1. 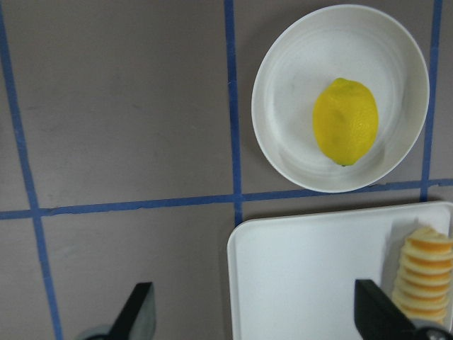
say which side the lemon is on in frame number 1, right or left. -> Right.
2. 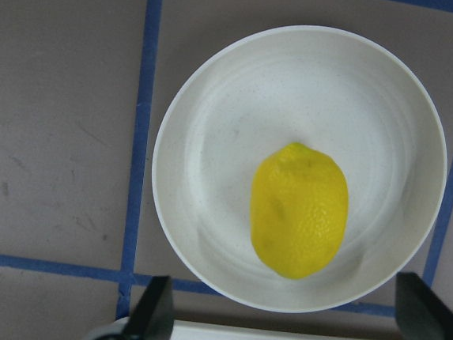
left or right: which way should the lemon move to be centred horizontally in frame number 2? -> Left.
